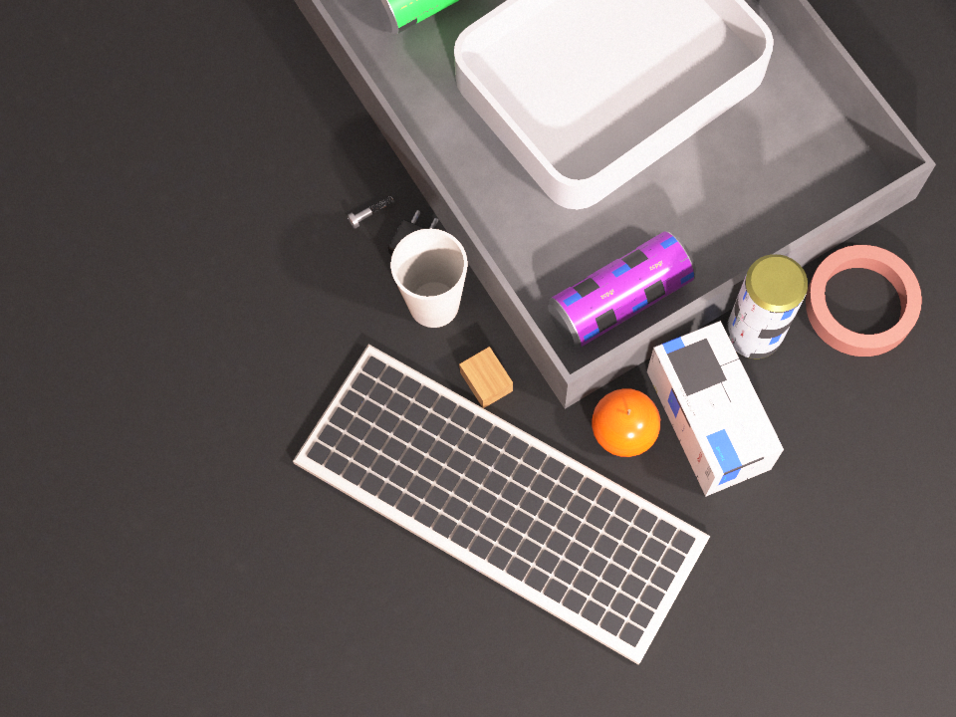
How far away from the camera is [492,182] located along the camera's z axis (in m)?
1.52

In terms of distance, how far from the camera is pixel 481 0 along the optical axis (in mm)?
1584

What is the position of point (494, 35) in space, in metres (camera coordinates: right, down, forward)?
(0.016, -0.319, 1.552)

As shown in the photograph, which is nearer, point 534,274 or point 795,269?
point 795,269

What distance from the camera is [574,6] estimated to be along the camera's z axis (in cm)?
157.7

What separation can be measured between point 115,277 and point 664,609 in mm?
603

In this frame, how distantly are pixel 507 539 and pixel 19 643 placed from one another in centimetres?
44.1

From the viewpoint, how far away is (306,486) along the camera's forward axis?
1430mm

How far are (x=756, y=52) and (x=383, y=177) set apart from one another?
38.7 cm

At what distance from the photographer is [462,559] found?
139.3 cm

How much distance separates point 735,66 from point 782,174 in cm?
12.3

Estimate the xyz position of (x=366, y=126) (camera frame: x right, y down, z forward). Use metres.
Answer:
(-0.109, -0.228, 1.544)

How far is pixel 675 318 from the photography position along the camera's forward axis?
139.6 centimetres

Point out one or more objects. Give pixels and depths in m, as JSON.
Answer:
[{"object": "box", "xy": [713, 408], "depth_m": 1.372}]

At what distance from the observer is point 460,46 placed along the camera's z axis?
4.952 feet

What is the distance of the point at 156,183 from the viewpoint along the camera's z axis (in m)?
1.53

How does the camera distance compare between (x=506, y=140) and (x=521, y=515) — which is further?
(x=506, y=140)

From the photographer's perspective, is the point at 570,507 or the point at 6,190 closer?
the point at 570,507
